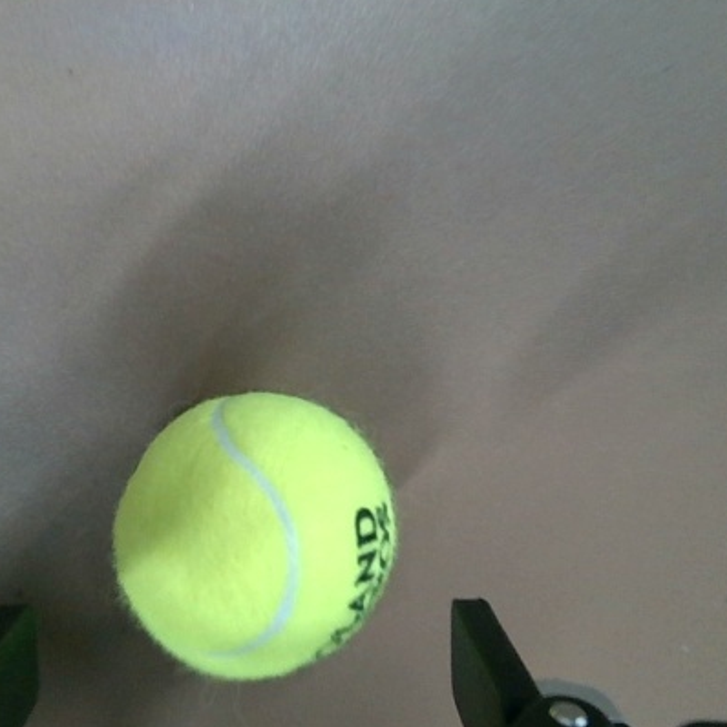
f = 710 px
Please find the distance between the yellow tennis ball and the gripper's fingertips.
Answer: 29 mm
